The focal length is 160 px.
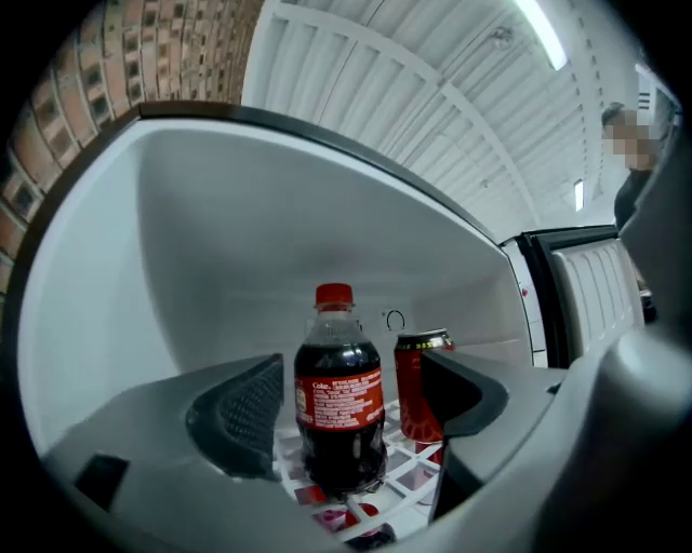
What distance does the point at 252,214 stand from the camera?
0.255 feet

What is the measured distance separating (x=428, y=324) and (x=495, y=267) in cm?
15.7

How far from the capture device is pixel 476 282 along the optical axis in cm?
22.0

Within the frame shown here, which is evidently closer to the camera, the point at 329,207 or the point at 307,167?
the point at 307,167

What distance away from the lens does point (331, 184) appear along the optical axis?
0.071 m

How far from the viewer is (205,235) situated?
0.263ft

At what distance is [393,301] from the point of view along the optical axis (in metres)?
0.306

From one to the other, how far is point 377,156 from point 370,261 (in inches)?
3.50

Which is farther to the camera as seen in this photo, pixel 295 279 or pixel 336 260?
pixel 295 279

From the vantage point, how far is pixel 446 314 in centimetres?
26.1

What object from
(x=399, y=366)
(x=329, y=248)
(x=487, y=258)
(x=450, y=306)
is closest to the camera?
(x=329, y=248)

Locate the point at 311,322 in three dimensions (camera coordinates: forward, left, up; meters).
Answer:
(0.230, 0.052, -0.070)

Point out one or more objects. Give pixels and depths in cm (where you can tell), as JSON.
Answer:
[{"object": "red can", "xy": [416, 378], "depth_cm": 12.7}, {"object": "cola bottle", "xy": [337, 378]}]

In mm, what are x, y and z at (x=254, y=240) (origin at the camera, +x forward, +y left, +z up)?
(97, 61, 23)

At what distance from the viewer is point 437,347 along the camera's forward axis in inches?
5.08

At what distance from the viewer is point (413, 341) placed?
0.457 feet

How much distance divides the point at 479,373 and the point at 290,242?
12.4cm

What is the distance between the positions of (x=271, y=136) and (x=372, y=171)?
0.047 m
